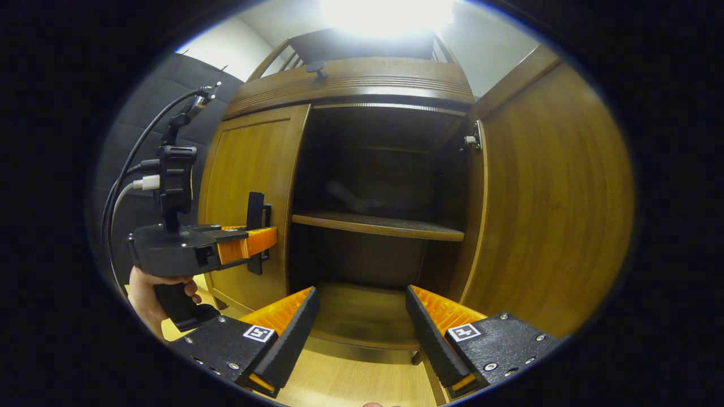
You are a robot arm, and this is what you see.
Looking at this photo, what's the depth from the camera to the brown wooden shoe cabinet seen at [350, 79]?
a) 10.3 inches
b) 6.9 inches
a
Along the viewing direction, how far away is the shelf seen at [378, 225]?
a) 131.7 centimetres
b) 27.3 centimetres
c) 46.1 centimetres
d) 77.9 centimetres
b
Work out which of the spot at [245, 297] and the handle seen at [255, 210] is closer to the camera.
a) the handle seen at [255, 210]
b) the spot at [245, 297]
a
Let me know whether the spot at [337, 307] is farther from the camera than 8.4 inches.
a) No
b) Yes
b
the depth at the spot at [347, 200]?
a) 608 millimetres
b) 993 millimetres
a
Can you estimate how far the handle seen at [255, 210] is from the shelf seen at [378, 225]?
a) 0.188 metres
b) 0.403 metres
a
